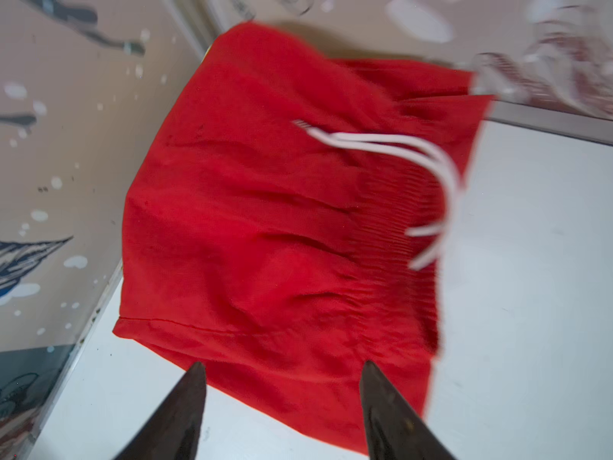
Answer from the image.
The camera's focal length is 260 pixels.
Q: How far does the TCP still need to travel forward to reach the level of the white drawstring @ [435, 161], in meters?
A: Roughly 0.108 meters ahead of the tips.
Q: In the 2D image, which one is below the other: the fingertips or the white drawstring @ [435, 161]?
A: The fingertips appear below the white drawstring @ [435, 161] in the 2D image.
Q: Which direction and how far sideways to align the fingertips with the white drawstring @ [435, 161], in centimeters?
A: 10.5 centimeters right, more or less.
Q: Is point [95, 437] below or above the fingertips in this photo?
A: In the photo, point [95, 437] is below the fingertips.
